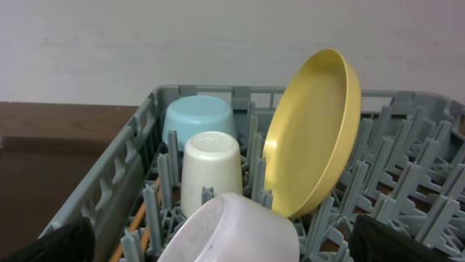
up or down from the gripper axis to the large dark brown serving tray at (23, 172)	down
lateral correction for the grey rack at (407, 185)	right
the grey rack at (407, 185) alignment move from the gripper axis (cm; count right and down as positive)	(21.0, 9.0)
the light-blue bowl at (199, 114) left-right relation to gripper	left
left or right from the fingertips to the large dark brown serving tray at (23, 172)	left
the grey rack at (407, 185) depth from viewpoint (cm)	28.8
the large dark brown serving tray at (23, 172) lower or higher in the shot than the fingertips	higher
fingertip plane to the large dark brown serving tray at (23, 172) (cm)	27.4
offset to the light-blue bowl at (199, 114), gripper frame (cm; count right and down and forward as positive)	(-2.7, 4.3, 27.8)
